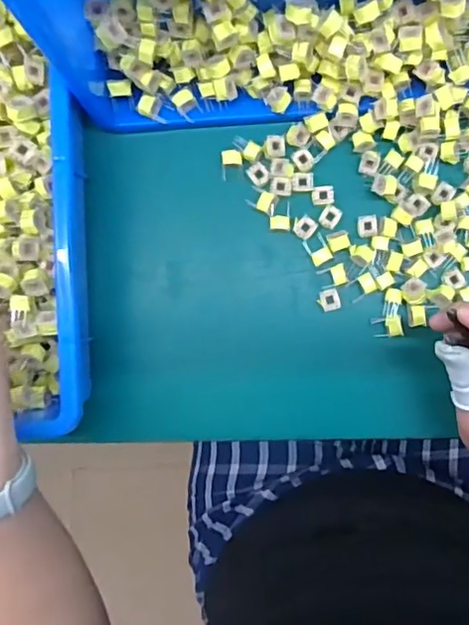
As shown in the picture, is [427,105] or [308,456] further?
[308,456]

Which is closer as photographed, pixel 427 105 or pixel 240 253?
pixel 427 105

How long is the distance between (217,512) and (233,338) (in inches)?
9.63

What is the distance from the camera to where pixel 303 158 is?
0.423 metres

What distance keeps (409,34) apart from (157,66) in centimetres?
18.6

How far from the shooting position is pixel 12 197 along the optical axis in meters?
0.408

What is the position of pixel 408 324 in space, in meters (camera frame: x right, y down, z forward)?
(0.135, 0.009, 0.415)

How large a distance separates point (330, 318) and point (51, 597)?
0.266m

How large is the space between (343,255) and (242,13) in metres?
0.183

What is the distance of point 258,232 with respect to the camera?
1.413 feet

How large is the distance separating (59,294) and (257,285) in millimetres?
141

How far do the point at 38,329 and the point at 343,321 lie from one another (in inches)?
8.53

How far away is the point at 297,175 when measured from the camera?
421mm

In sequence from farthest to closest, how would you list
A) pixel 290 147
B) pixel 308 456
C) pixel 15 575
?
pixel 308 456, pixel 290 147, pixel 15 575

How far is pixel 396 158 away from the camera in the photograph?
0.410 metres

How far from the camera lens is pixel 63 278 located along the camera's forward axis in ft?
1.287

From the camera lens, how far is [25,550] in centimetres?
38.8

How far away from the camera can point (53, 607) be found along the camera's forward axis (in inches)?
15.58

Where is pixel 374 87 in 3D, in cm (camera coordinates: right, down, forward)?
(10.3, -16.6, 39.3)

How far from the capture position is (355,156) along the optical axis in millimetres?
417

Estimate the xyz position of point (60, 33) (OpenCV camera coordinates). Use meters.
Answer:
(-0.105, -0.174, 0.356)

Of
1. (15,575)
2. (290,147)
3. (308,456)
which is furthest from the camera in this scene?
(308,456)
